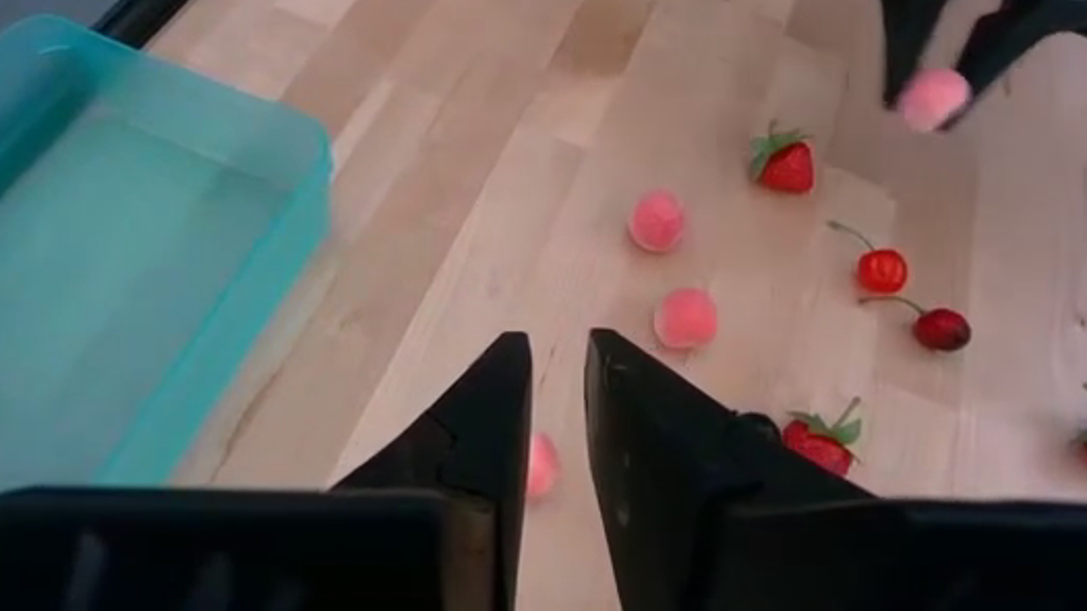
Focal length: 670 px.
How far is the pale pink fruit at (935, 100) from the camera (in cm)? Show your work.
True size ≈ 2.7 cm
Opposite edges: (916, 77), (949, 117)
Apparent size = √((949 - 916)² + (117 - 77)²) = 52 px
Depth = focal length · true size / apparent size = 670 · 2.7 / 52 = 34.8 cm
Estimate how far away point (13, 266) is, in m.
0.35
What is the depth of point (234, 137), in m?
0.36
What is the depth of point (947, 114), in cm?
35.3
